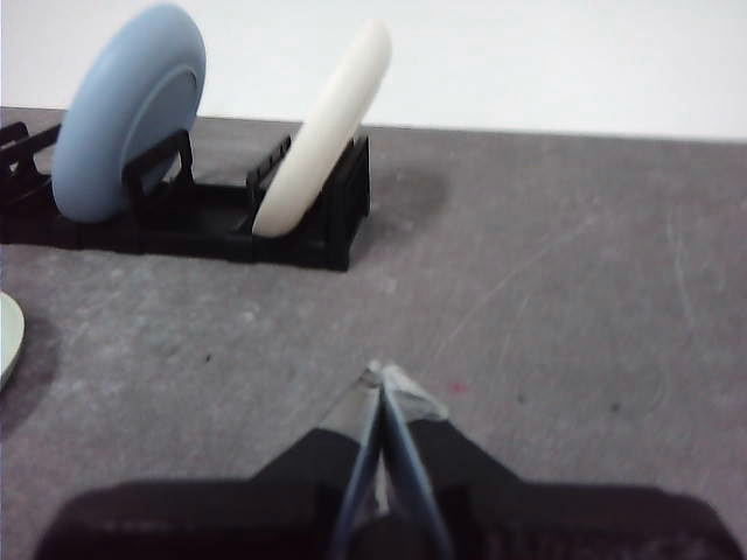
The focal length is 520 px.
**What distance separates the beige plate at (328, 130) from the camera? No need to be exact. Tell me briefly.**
The beige plate at (328, 130) has a depth from the camera of 34 centimeters.

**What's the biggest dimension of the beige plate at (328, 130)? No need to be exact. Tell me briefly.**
The overall length of the beige plate at (328, 130) works out to 17 centimeters.

